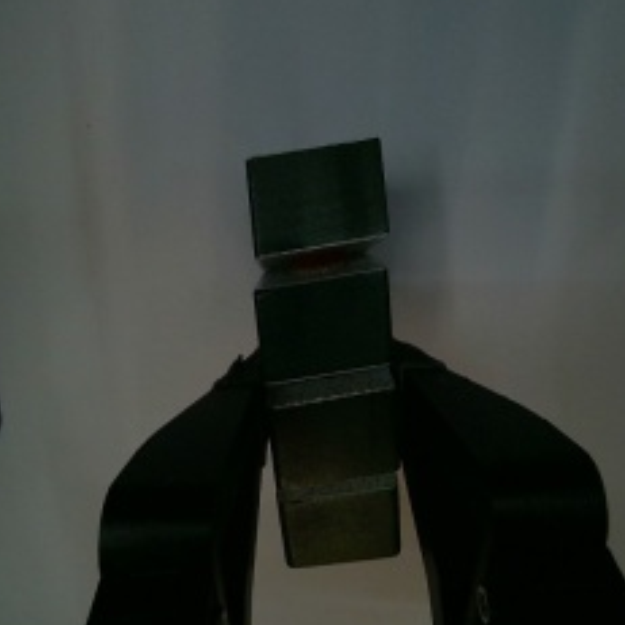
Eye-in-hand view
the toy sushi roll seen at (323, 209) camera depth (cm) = 10.8
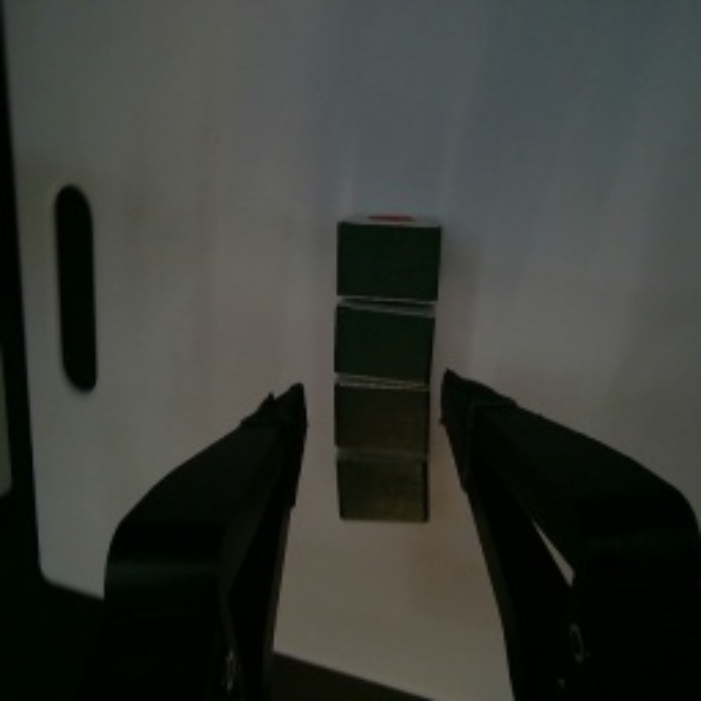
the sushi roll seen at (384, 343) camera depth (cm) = 14.6
